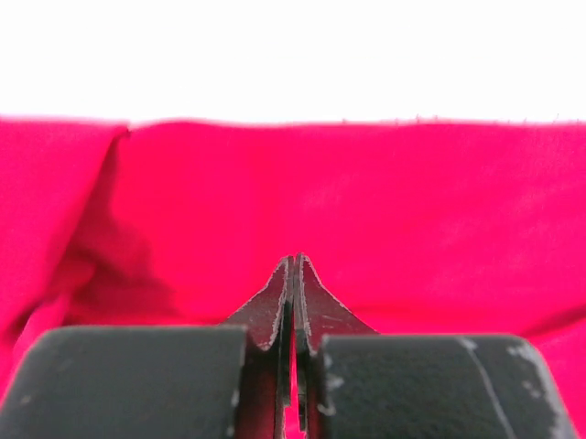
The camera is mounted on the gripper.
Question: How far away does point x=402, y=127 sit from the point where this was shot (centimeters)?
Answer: 17.9 cm.

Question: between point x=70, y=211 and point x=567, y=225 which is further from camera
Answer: Point x=567, y=225, I'd say.

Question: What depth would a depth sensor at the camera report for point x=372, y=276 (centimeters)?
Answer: Somewhere near 18.9 cm.

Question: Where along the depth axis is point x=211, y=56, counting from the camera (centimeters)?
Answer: Close to 16.6 cm.

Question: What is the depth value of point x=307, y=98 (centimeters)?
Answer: It's roughly 17.4 cm from the lens.

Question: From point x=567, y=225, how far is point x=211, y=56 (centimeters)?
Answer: Roughly 20.7 cm in a straight line.

